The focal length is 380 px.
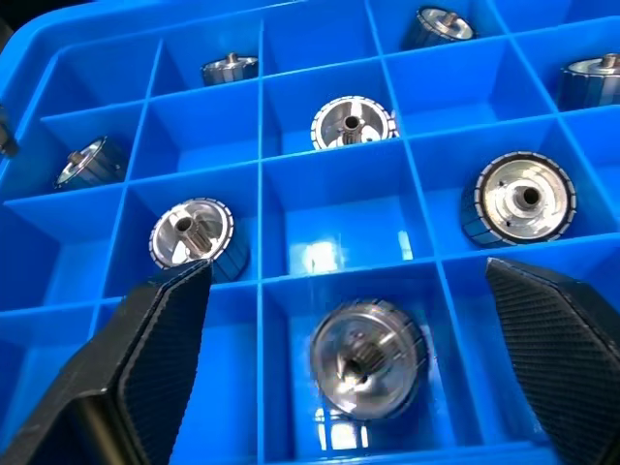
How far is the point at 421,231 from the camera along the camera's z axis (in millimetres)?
127

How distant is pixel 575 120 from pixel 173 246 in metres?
0.15

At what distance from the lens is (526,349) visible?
83 mm

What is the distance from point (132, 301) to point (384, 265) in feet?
0.23

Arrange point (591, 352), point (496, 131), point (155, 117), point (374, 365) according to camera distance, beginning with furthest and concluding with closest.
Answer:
point (155, 117) > point (496, 131) > point (374, 365) > point (591, 352)

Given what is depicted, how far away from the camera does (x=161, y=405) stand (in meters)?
0.07

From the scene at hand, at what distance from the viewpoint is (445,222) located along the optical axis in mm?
151

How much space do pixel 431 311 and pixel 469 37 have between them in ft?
0.41

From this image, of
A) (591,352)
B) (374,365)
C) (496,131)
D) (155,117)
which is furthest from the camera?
(155,117)

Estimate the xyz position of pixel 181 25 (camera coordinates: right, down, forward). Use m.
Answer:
(-0.057, -0.099, 0.181)

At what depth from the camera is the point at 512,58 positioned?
0.505ft

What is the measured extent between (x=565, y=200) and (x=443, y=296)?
59mm

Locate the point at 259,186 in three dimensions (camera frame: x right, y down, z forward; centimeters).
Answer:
(-1.5, -1.7, 13.9)

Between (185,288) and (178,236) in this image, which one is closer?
(185,288)

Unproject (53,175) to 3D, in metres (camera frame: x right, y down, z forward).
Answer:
(-0.113, -0.026, 0.173)

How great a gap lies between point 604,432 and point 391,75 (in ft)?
0.48

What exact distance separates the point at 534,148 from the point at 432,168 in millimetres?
38

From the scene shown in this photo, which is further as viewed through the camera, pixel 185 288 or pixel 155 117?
pixel 155 117

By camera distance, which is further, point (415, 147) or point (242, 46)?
point (242, 46)

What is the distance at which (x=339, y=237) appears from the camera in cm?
15.5

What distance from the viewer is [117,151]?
175 millimetres

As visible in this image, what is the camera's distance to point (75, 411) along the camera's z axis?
55mm

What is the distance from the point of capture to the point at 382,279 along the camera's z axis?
0.393 ft
